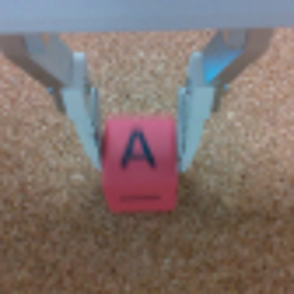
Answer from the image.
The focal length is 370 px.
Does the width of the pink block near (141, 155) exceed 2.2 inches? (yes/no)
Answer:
No.
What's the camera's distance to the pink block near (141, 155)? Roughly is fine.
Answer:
Approximately 7 inches.
